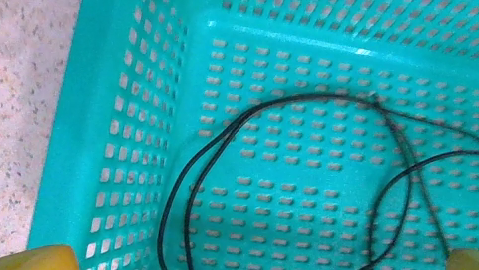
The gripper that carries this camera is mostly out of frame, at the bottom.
* **fingertips to the basket at (135,136):** 12.4 cm.
